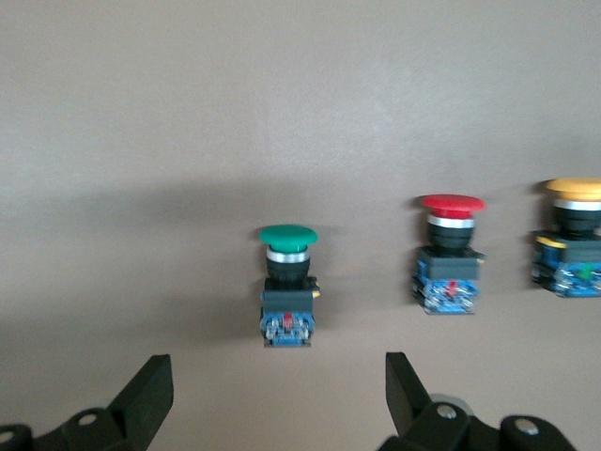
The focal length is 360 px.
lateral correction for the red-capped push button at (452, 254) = Right
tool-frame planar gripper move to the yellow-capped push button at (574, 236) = Right by 191 millimetres / up by 45 millimetres
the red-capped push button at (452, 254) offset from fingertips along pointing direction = 75 millimetres
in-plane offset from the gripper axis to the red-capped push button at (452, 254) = Right by 109 millimetres / up by 33 millimetres
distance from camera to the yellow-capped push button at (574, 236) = 238 millimetres
